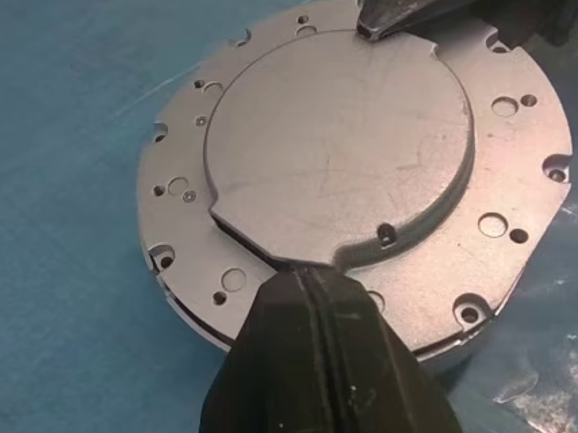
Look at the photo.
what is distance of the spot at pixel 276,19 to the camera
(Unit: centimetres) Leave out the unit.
14.7
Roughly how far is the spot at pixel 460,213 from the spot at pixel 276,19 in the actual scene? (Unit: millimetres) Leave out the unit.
75
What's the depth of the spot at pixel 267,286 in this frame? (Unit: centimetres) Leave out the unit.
9.2
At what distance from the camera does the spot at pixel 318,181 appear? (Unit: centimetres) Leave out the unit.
11.2
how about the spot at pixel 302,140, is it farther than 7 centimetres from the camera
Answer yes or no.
yes
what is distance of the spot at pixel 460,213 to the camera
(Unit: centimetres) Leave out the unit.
11.0
